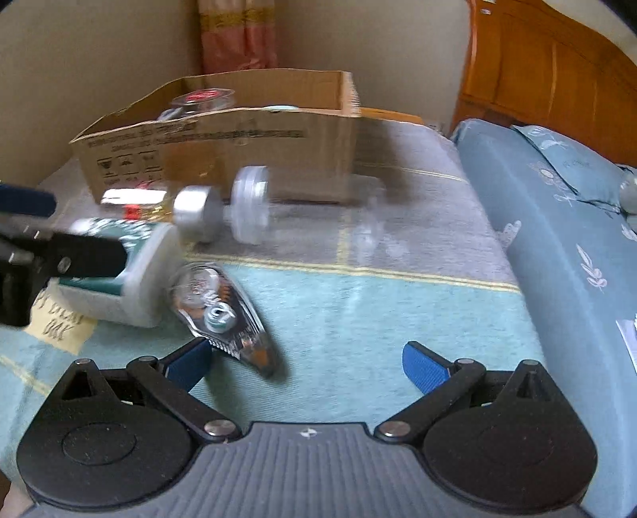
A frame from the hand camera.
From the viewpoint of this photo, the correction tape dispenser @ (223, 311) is 15.2 cm away.
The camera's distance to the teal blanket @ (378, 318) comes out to 16.7 cm.
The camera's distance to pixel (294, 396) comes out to 13.6 cm.
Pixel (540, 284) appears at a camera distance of 43.0 cm.
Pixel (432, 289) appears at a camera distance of 18.2 cm.
